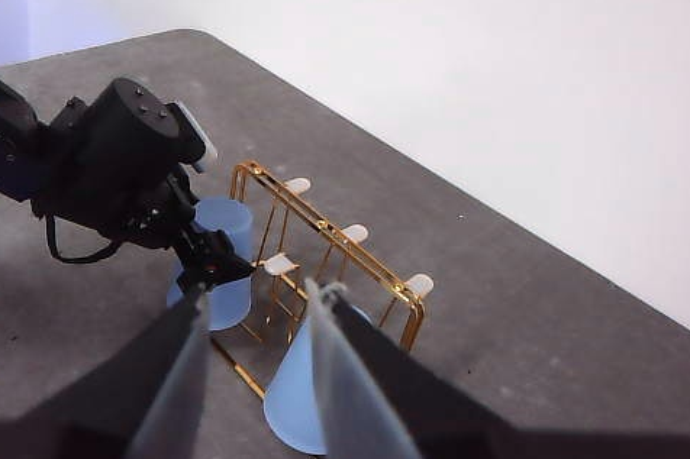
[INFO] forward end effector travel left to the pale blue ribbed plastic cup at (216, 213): 0.40 metres
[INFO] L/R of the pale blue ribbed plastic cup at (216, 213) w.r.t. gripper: left
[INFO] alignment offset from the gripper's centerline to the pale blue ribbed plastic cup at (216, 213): 0.05 metres to the left, 0.16 metres down
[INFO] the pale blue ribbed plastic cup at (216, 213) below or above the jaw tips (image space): above
